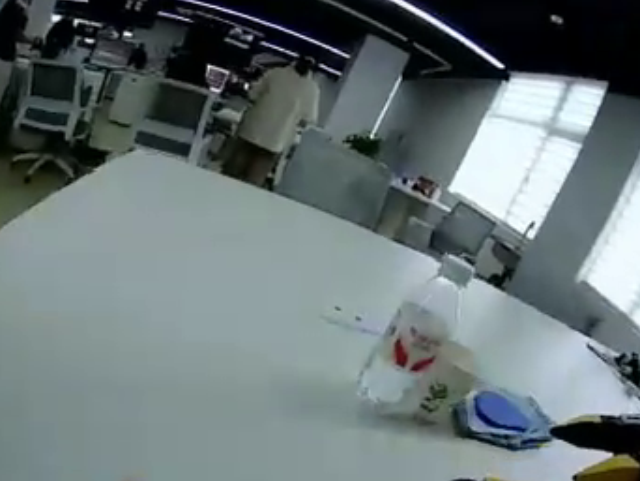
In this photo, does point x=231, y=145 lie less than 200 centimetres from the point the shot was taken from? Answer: nope
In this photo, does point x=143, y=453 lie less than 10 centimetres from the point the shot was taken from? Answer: nope
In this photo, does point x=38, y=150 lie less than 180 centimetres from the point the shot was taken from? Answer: nope
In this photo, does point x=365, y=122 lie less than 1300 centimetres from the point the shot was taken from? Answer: yep
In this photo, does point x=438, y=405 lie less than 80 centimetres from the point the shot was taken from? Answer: yep
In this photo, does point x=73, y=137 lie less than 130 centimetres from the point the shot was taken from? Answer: nope
